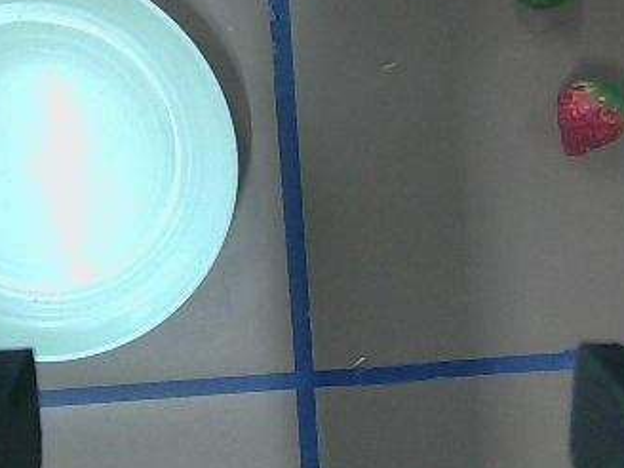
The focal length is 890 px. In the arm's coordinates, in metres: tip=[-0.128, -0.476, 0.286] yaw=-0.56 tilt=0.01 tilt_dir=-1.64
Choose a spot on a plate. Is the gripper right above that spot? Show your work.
Plate: pixel (31, 141)
Spot straight below the gripper: (274, 106)
Offset right in the picture ≈ -0.119 m
Offset up in the picture ≈ -0.016 m
Picture right, in the arm's axes = (cos(yaw), sin(yaw)) = (cos(-0.56), sin(-0.56)) = (0.847, -0.531)
Picture up, in the arm's axes = (-sin(yaw), cos(yaw)) = (0.531, 0.847)
Move = offset right × picture right + offset up × picture up = -0.119 × (0.847, -0.531) + (-0.016) × (0.531, 0.847) = (-0.109, 0.050) m
New position = tip + move = (-0.128, -0.476) + (-0.109, 0.050) = (-0.237, -0.426) m
Distance to move = √((-0.109)² + 0.050²) = 0.120 m
Lined up (within 0.02 m)? 0.120 ≥ 0.02, so no
